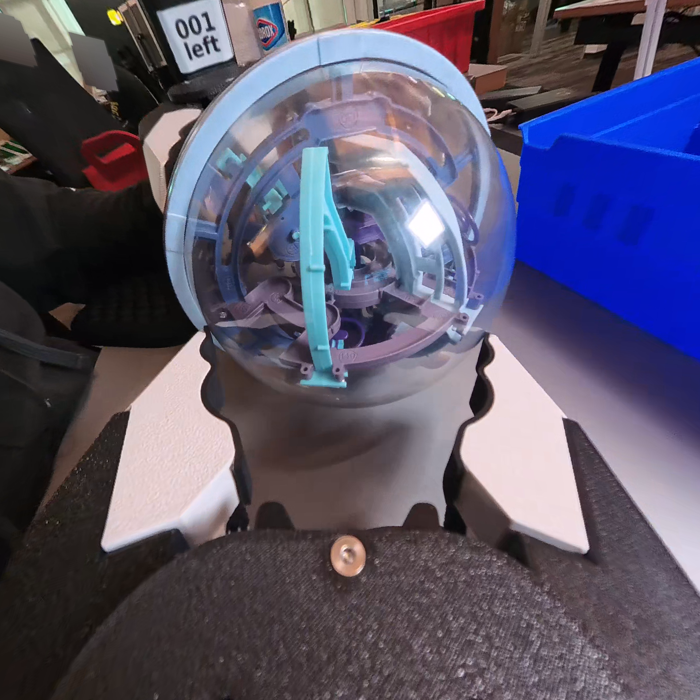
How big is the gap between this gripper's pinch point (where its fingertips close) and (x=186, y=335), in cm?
19.6

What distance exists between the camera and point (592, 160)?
17.2cm

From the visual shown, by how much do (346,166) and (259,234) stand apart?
0.04 metres

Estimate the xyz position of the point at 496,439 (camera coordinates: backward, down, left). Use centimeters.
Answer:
(-7.5, 2.3, -3.8)

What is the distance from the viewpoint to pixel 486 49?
8.474ft

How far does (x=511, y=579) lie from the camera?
4.7cm

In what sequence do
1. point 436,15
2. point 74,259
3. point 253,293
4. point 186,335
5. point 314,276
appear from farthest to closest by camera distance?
point 436,15 → point 74,259 → point 186,335 → point 253,293 → point 314,276

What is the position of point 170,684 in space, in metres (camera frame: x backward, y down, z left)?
(-0.037, 0.043, 0.023)

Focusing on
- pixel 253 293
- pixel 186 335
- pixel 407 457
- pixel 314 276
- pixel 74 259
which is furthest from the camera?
pixel 74 259

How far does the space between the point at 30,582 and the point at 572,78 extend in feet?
15.97

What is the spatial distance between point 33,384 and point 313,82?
0.918 ft

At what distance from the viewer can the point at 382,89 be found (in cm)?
10.3

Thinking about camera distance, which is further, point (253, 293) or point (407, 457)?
point (407, 457)

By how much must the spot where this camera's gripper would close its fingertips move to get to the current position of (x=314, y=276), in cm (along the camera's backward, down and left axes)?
(6.1, -0.9, 1.1)

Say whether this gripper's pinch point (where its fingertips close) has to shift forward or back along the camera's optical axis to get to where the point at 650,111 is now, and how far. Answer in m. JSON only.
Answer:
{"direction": "forward", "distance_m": 0.082}

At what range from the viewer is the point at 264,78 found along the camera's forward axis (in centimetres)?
10.0

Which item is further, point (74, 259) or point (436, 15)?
point (436, 15)

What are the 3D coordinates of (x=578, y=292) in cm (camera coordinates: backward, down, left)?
(-22.7, -4.5, -17.6)

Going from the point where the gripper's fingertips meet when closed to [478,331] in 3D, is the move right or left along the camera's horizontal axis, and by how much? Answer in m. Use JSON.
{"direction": "right", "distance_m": 0.054}

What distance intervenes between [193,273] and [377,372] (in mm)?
86

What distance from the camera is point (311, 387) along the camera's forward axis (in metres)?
0.12

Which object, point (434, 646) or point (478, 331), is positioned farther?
point (478, 331)

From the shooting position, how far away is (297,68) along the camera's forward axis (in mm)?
100

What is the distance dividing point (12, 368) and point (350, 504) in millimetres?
260

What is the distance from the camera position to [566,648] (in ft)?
0.13

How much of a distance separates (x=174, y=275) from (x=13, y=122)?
118.5 centimetres

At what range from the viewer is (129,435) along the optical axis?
7.5 centimetres
